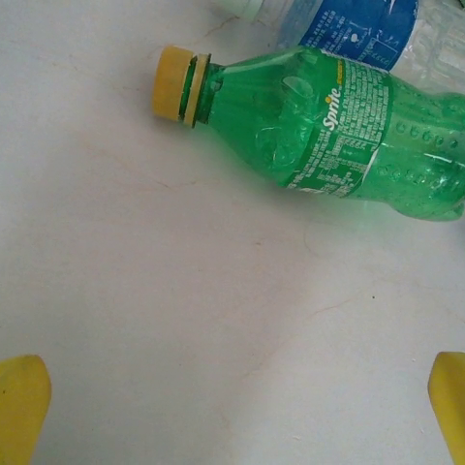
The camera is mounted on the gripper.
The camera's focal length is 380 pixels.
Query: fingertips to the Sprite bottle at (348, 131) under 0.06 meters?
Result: no
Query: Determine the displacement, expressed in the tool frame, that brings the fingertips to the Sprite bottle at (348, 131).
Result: right: 0.043 meters / up: 0.043 meters / forward: 0.083 meters
